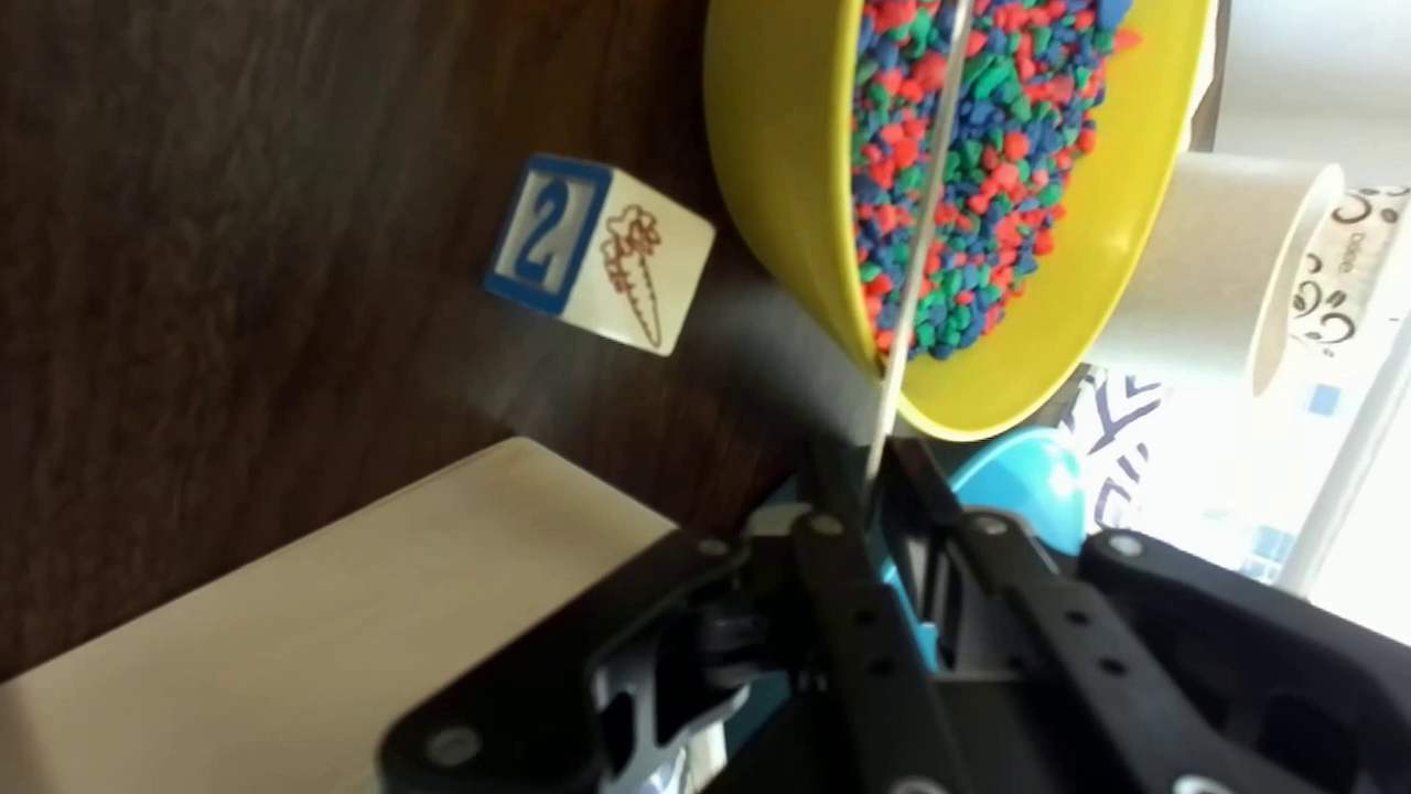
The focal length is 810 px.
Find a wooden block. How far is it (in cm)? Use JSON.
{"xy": [604, 246], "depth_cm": 15.1}
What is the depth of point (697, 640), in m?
0.117
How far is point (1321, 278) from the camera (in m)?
0.343
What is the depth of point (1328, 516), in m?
0.980
